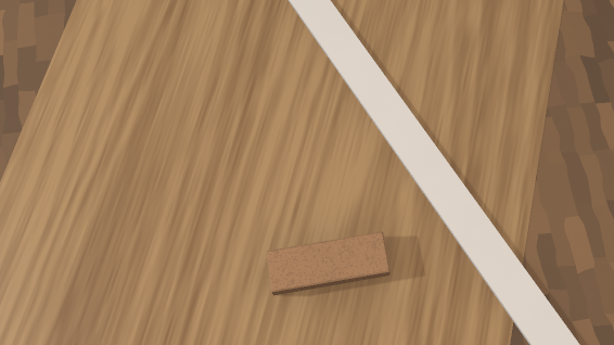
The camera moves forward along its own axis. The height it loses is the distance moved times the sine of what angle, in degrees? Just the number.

73

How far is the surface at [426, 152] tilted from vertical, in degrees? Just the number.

90

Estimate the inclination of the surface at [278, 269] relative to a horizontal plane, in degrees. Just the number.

0

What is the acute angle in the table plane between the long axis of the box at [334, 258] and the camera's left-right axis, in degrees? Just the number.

8

